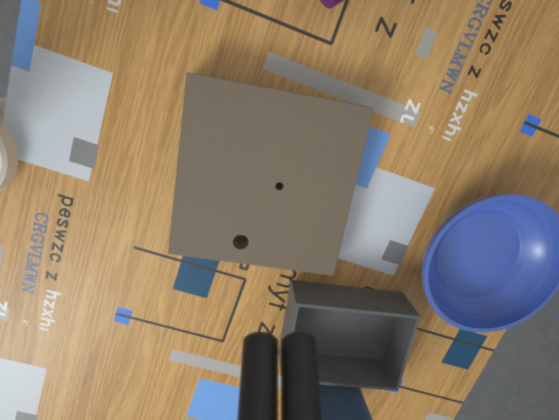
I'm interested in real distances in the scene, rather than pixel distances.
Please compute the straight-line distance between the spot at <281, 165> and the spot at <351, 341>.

8.9 inches

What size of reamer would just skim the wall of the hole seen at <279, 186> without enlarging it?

0.3 inches

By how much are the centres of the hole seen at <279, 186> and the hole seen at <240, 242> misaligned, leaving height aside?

2.5 inches

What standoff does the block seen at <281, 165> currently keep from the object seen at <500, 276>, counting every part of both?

3.3 inches

